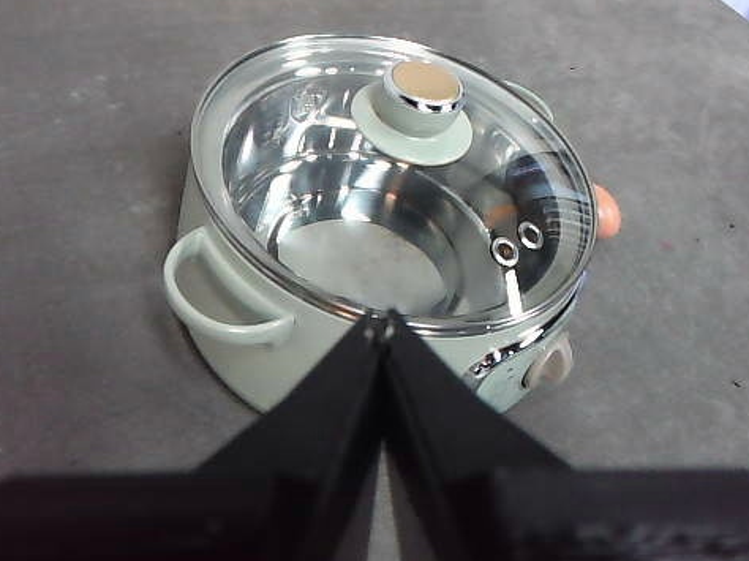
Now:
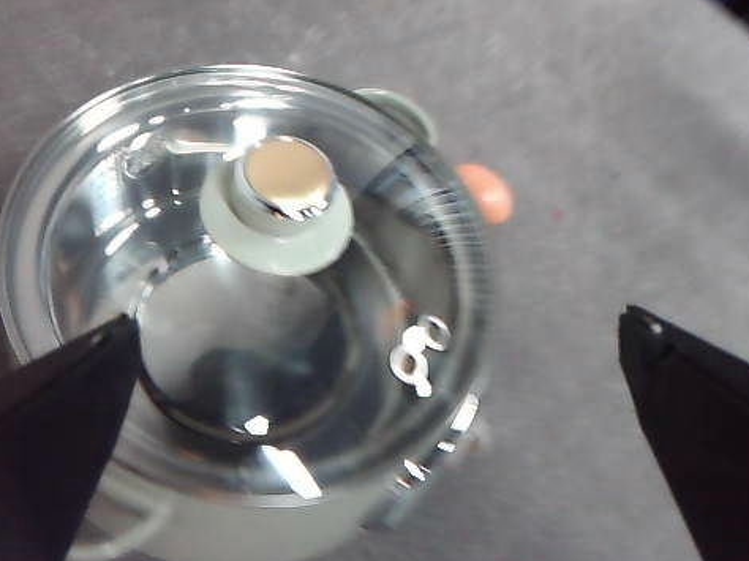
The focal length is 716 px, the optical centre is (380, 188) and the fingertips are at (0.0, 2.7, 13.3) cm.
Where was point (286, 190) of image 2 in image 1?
[422, 95]
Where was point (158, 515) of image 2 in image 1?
[287, 319]
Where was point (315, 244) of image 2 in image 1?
[438, 143]
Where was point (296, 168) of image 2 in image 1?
[432, 81]
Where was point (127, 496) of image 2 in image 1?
[264, 305]
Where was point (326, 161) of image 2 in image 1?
[456, 82]
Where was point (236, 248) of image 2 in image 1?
[376, 138]
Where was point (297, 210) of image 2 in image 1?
[429, 107]
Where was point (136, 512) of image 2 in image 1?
[269, 318]
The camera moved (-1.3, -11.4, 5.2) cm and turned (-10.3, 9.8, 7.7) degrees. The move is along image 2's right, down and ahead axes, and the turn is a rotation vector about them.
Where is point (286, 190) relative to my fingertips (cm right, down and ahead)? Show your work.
Match in image 1: (422, 95)
Lens distortion: small
Without the rotation = (422, 95) rotated by (10.3, -9.8, -7.7) degrees = (276, -38)
Disparity in y = -38 − 190 = -228 px
Pixels from centre = -38 − 188 = -226 px
Depth = (focal length × move down − pixels from centre × move ahead) ÷ disparity = (716 × (-11.4) − (-226) × 5.2) ÷ (-228) = (-8162.4 − (-1175.2)) ÷ (-228) = -6987.2 ÷ (-228) = 30.6 cm
Right of the camera = (x − centre x) × depth ÷ focal length = (286 − 380) × 30.6 ÷ 716 = -4.0 cm
Down from the camera = (y − centre y) × depth ÷ focal length = (190 − 188) × 30.6 ÷ 716 = 0.1 cm
From the fingertips = (right, down, depth) − fingertips = (-4.0, 0.1, 30.6) − (0.0, 2.7, 13.3) = (-4.0, -2.6, 17.3) cm
If I closed now, would that point be between the fingertips? no
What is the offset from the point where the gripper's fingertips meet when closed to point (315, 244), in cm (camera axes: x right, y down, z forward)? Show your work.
Match in image 1: (438, 143)
Lens distortion: small
Without the rotation = (438, 143) rotated by (10.3, -9.8, -7.7) degrees = (300, 11)
Disparity in y = 11 − 244 = -233 px
Pixels from centre = 11 − 188 = -177 px
Depth = (focal length × move down − pixels from centre × move ahead) ÷ disparity = (716 × (-11.4) − (-177) × 5.2) ÷ (-233) = (-8162.4 − (-920.4)) ÷ (-233) = -7242 ÷ (-233) = 31.1 cm
Right of the camera = (x − centre x) × depth ÷ focal length = (315 − 380) × 31.1 ÷ 716 = -2.8 cm
Down from the camera = (y − centre y) × depth ÷ focal length = (244 − 188) × 31.1 ÷ 716 = 2.4 cm
From the fingertips = (right, down, depth) − fingertips = (-2.8, 2.4, 31.1) − (0.0, 2.7, 13.3) = (-2.8, -0.3, 17.8) cm
If I closed now, would that point be between the fingertips? no
